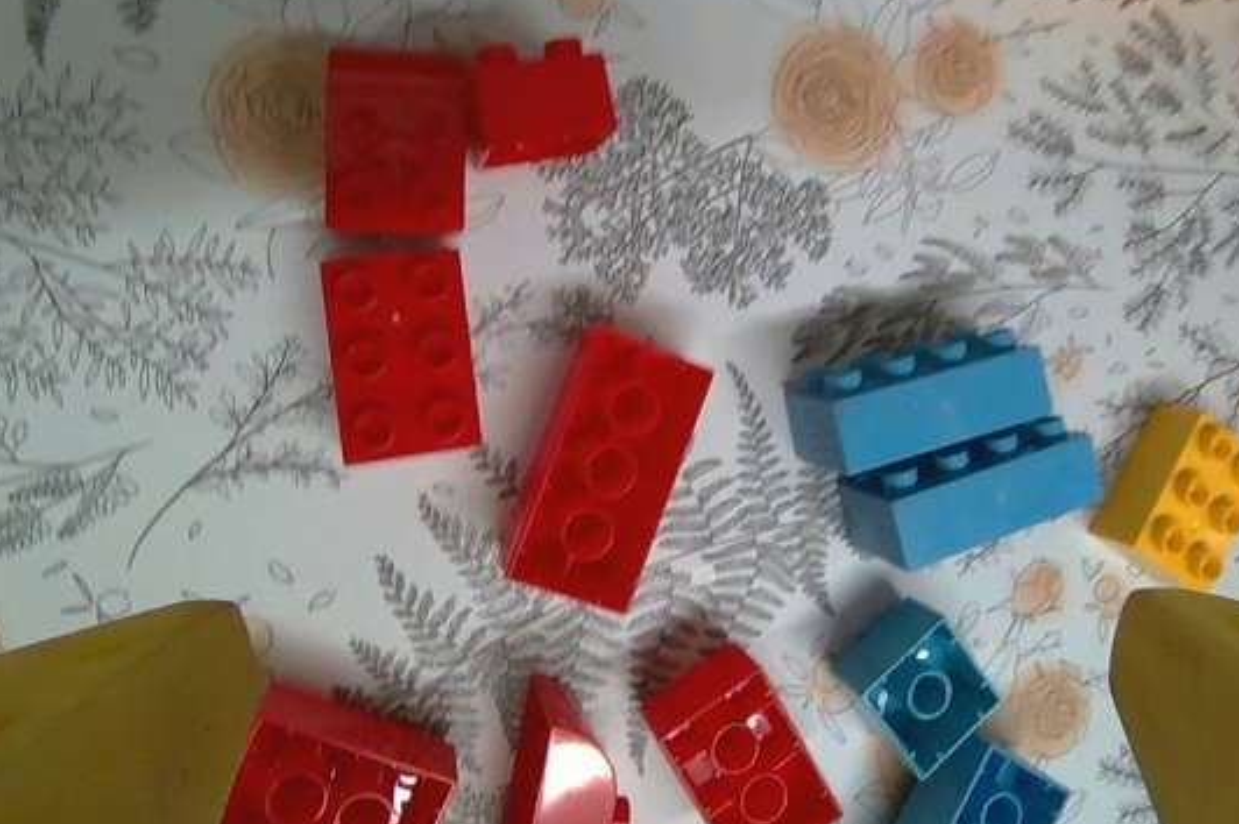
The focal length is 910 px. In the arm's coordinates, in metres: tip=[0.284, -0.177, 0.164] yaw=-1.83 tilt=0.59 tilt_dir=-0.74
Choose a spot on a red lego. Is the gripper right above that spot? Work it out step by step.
Red lego: pixel (602, 476)
Going straight down, the gripper lands at: (513, 478)
Error right in the image ≈ 0.020 m
Error up in the image ≈ 0.001 m
Image right, in the arm's axes = (cos(yaw), sin(yaw)) = (cos(-1.83), sin(-1.83)) = (-0.256, -0.967)
Image up, in the arm's axes = (-sin(yaw), cos(yaw)) = (0.967, -0.256)
Move = error right × image right + error up × image up = 0.020 × (-0.256, -0.967) + 0.001 × (0.967, -0.256) = (-0.004, -0.020) m
New position = tip + move = (0.284, -0.177) + (-0.004, -0.020) = (0.280, -0.197) m
Distance to move = √((-0.004)² + (-0.020)²) = 0.02040 m
Lined up (within 0.02 m)? 0.02040 ≥ 0.02, so no
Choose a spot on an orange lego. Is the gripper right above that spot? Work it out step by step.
Orange lego: pixel (1186, 487)
Going straight down, the gripper lands at: (513, 478)
Error right in the image ≈ 0.198 m
Error up in the image ≈ -0.012 m
Image right, in the arm's axes = (cos(yaw), sin(yaw)) = (cos(-1.83), sin(-1.83)) = (-0.256, -0.967)
Image up, in the arm's axes = (-sin(yaw), cos(yaw)) = (0.967, -0.256)
Move = error right × image right + error up × image up = 0.198 × (-0.256, -0.967) + (-0.012) × (0.967, -0.256) = (-0.062, -0.188) m
New position = tip + move = (0.284, -0.177) + (-0.062, -0.188) = (0.222, -0.365) m
Distance to move = √((-0.062)² + (-0.188)²) = 0.198 m
Lined up (within 0.02 m)? 0.198 ≥ 0.02, so no
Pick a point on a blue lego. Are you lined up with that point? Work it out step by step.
Blue lego: pixel (907, 669)
Going straight down, the gripper lands at: (513, 478)
Error right in the image ≈ 0.106 m
Error up in the image ≈ -0.056 m
Image right, in the arm's axes = (cos(yaw), sin(yaw)) = (cos(-1.83), sin(-1.83)) = (-0.256, -0.967)
Image up, in the arm's axes = (-sin(yaw), cos(yaw)) = (0.967, -0.256)
Move = error right × image right + error up × image up = 0.106 × (-0.256, -0.967) + (-0.056) × (0.967, -0.256) = (-0.081, -0.088) m
New position = tip + move = (0.284, -0.177) + (-0.081, -0.088) = (0.203, -0.265) m
Distance to move = √((-0.081)² + (-0.088)²) = 0.120 m
Lined up (within 0.02 m)? 0.120 ≥ 0.02, so no
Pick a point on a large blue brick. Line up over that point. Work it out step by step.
Large blue brick: pixel (872, 413)
Going straight down, the gripper lands at: (513, 478)
Error right in the image ≈ 0.088 m
Error up in the image ≈ 0.015 m
Image right, in the arm's axes = (cos(yaw), sin(yaw)) = (cos(-1.83), sin(-1.83)) = (-0.256, -0.967)
Image up, in the arm's axes = (-sin(yaw), cos(yaw)) = (0.967, -0.256)
Move = error right × image right + error up × image up = 0.088 × (-0.256, -0.967) + 0.015 × (0.967, -0.256) = (-0.008, -0.089) m
New position = tip + move = (0.284, -0.177) + (-0.008, -0.089) = (0.276, -0.266) m
Distance to move = √((-0.008)² + (-0.089)²) = 0.089 m
Lined up before moving (within 0.02 m)? 0.089 ≥ 0.02, so no
